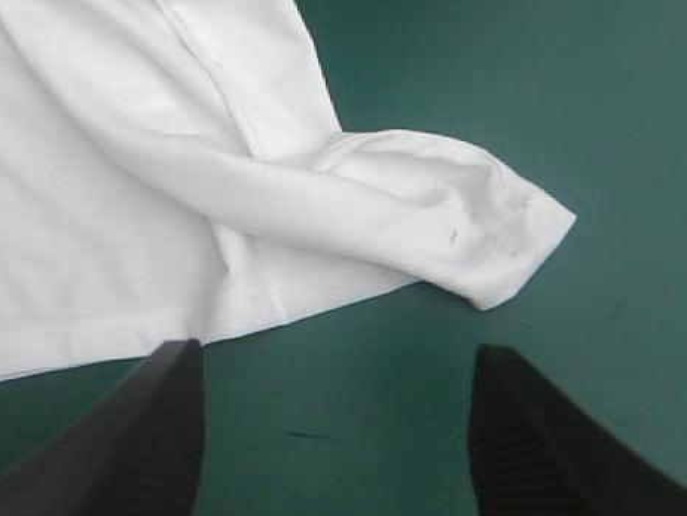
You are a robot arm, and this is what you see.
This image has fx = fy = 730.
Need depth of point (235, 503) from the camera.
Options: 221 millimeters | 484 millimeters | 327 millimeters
327 millimeters
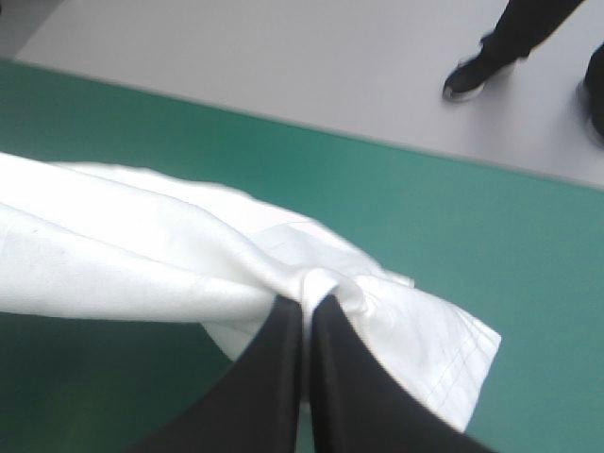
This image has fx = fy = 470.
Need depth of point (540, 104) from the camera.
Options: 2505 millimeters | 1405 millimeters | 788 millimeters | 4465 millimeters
1405 millimeters
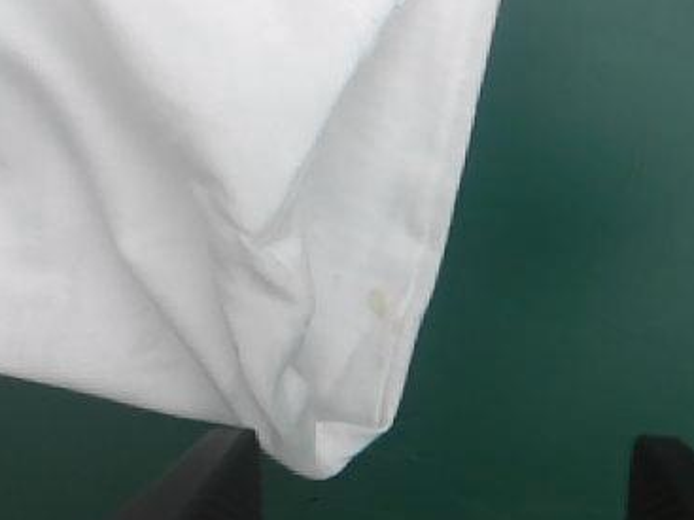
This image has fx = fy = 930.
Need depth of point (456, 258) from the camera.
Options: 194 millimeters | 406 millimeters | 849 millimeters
194 millimeters
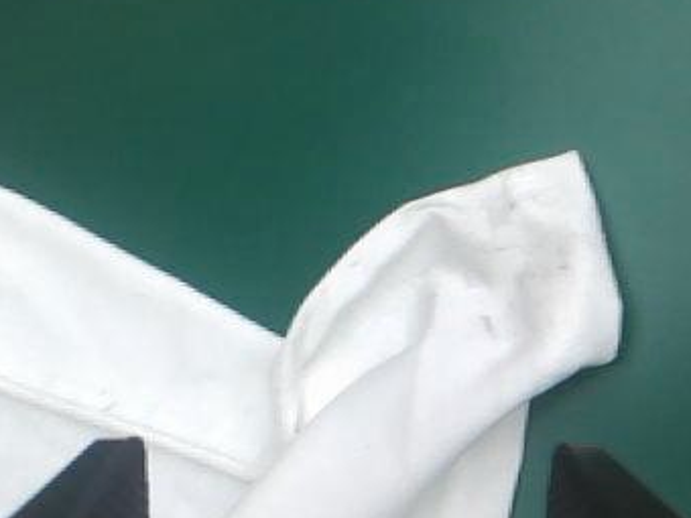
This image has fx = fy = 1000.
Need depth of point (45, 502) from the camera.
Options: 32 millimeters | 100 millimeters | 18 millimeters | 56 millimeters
100 millimeters
